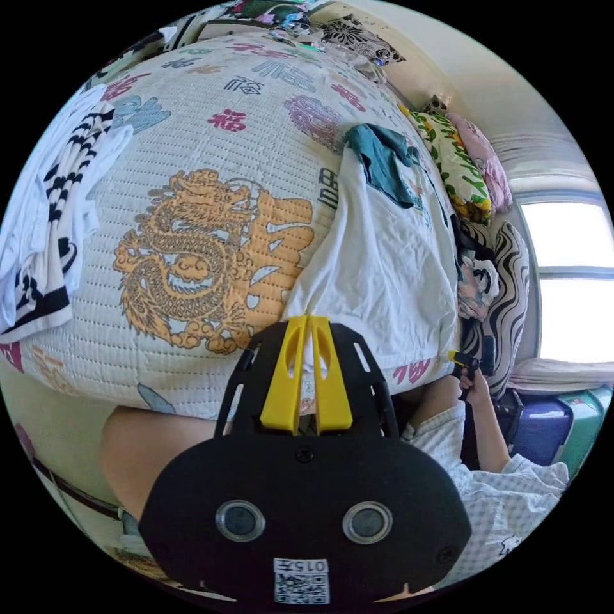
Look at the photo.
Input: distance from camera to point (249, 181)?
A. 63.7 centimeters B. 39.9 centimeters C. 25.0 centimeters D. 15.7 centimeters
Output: D.
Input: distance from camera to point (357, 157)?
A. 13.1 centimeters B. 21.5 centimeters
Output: B.
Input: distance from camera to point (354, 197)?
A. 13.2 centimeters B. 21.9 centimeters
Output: B.
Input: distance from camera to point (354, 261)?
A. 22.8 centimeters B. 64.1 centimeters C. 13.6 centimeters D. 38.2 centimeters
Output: A.
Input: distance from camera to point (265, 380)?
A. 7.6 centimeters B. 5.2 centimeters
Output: A.
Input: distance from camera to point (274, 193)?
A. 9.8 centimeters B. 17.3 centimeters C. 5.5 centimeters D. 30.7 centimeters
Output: B.
